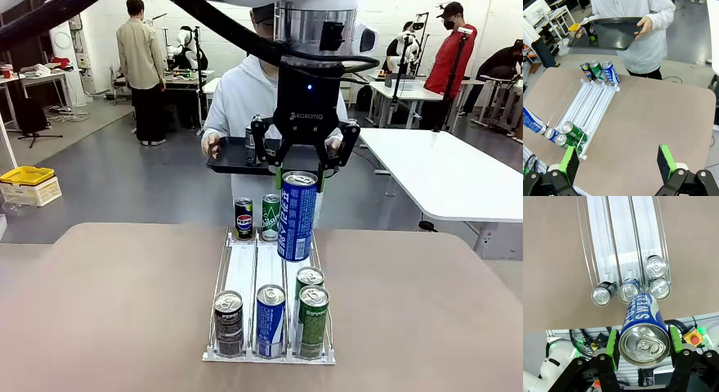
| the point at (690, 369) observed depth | 80 millimeters |
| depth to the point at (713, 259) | 432 millimeters |
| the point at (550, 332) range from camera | 781 millimeters |
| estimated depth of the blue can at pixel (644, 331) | 127 millimeters |
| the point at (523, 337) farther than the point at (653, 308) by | 1671 millimeters |
